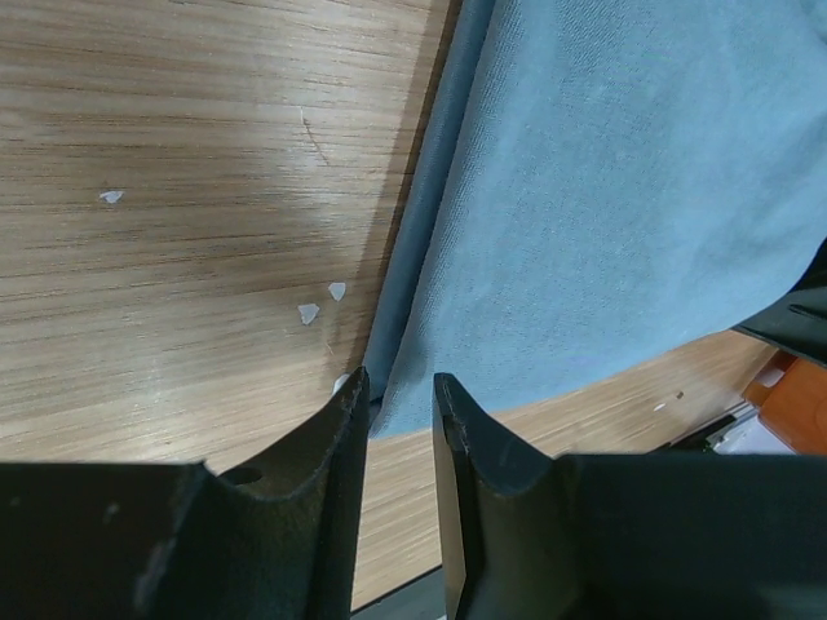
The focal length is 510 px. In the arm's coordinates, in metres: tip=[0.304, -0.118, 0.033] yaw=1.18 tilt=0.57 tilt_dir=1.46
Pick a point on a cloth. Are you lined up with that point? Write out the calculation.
Cloth: at (618, 193)
Going straight down, the gripper lands at: (379, 346)
Offset right in the picture ≈ 0.079 m
Offset up in the picture ≈ 0.038 m
Picture right, in the arm's axes = (cos(yaw), sin(yaw)) = (cos(1.18), sin(1.18)) = (0.381, 0.925)
Picture up, in the arm's axes = (-sin(yaw), cos(yaw)) = (-0.925, 0.381)
Move = offset right · picture right + offset up · picture up = 0.079 · (0.381, 0.925) + 0.038 · (-0.925, 0.381) = (-0.005, 0.088) m
Target = tip + move = (0.304, -0.118) + (-0.005, 0.088) = (0.299, -0.030) m
Length of the move = √((-0.005)² + 0.088²) = 0.088 m
Lined up (within 0.02 m)? 0.088 ≥ 0.02, so no
